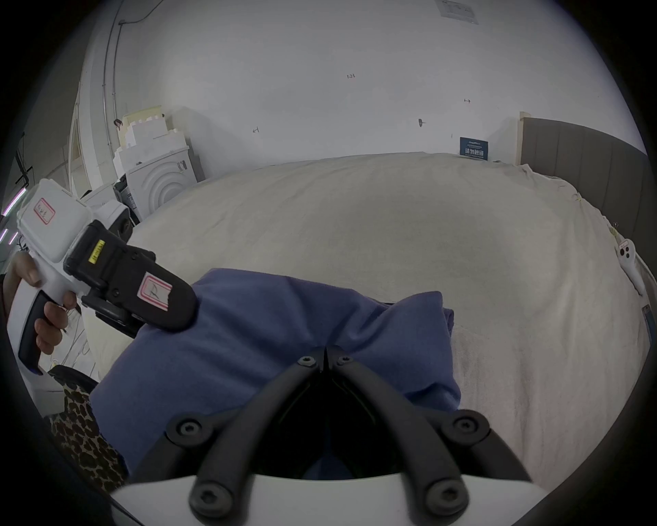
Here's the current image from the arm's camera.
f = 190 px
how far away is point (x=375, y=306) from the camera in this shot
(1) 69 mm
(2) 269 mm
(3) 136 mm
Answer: (3)
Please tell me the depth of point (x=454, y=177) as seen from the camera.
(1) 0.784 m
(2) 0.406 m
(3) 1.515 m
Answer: (2)
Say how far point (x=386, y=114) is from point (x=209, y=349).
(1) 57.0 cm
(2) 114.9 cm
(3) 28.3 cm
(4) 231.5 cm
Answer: (2)
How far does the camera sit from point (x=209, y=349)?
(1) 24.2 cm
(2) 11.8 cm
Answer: (2)
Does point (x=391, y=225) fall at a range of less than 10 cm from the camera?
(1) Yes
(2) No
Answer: (2)
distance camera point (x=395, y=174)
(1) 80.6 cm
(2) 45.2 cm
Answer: (2)
